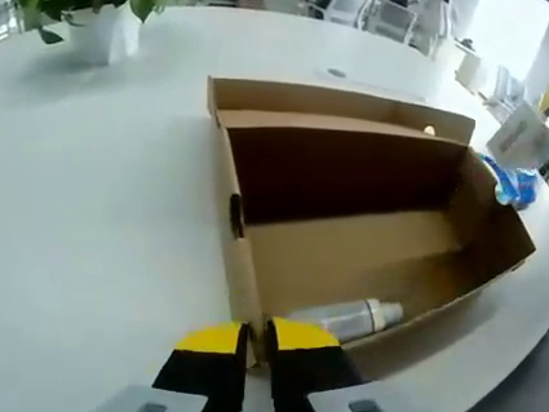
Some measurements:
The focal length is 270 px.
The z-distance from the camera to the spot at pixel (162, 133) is 30cm.
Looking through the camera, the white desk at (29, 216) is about 19cm away.
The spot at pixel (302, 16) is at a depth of 241cm.
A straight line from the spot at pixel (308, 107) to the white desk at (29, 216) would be 37cm long.
